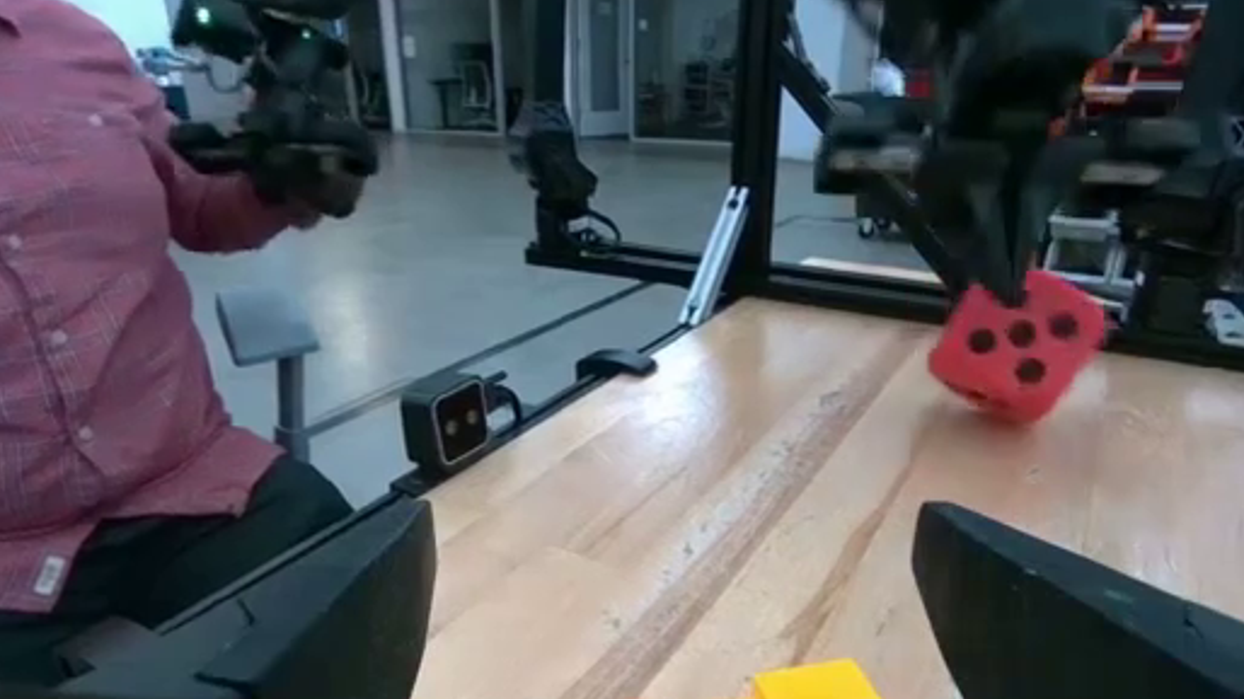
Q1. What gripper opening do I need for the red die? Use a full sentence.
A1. To grasp the red die, the gripper must open about 82 millimeters.

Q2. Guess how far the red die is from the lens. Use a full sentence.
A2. From the viewpoint of this photo, the red die is 491 millimeters away.

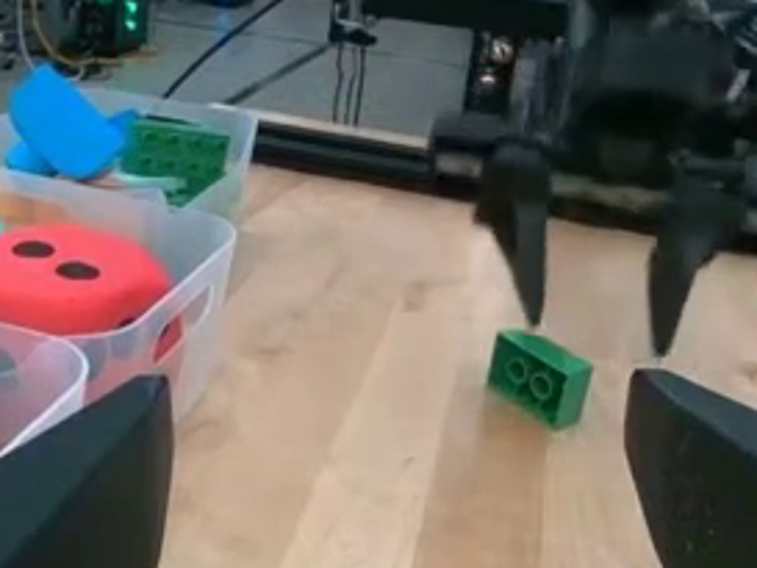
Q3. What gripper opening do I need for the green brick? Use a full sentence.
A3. To grasp the green brick, the gripper must open about 53 millimeters.

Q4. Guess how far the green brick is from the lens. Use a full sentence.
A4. From the viewpoint of this photo, the green brick is 467 millimeters away.

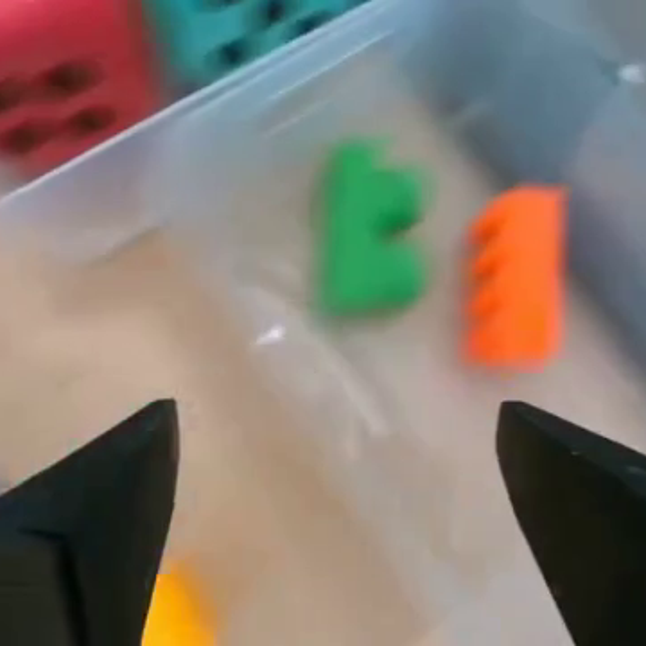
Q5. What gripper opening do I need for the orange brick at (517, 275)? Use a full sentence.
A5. To grasp the orange brick at (517, 275), the gripper must open about 41 millimeters.

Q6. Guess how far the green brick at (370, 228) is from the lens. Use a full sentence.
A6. From the viewpoint of this photo, the green brick at (370, 228) is 238 millimeters away.

